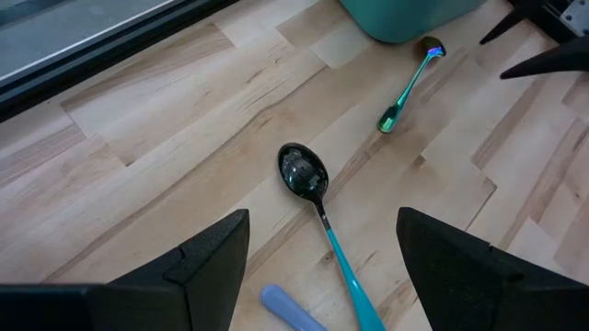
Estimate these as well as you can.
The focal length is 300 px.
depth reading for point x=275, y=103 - 311 mm
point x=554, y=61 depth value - 250 mm
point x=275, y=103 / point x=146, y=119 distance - 125 mm
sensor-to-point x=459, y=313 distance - 72 mm
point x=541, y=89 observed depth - 398 mm
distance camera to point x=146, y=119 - 279 mm
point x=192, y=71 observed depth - 305 mm
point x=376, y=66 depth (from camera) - 355 mm
